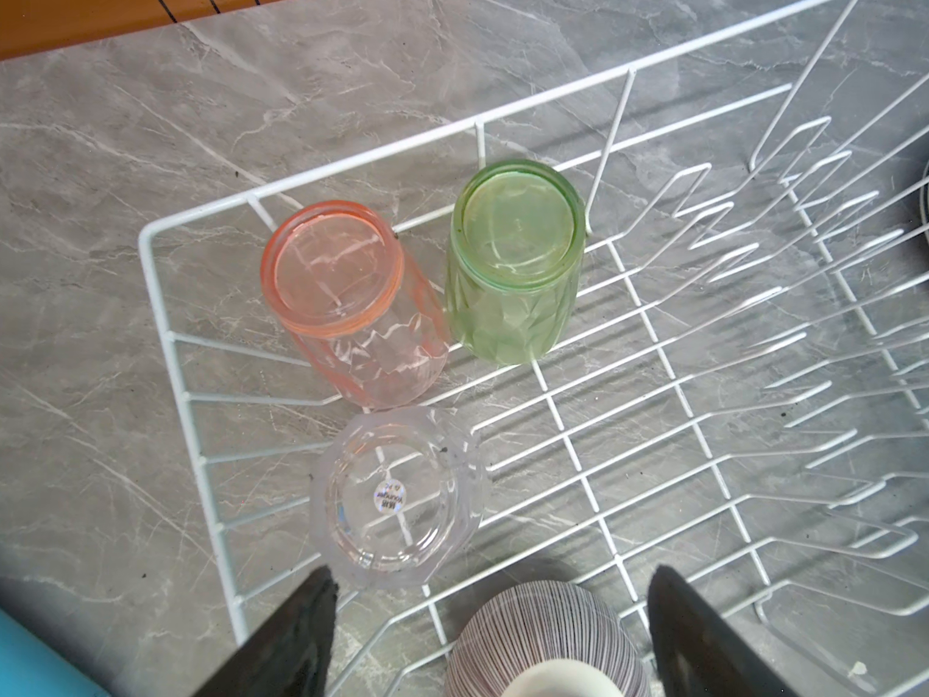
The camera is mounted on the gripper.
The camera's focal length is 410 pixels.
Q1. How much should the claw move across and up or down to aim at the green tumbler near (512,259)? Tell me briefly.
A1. 1.1 cm to the right and 4.2 cm up, roughly.

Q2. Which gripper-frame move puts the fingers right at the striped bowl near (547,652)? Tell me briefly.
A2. Approximately 2.7 cm to the right, 11.8 cm down and 5.5 cm forward.

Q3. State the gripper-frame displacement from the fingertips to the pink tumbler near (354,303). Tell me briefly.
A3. It's 5.9 cm to the left, 2.8 cm up and 10.9 cm forward.

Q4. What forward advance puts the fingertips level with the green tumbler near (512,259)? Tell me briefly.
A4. It's 12.2 cm.

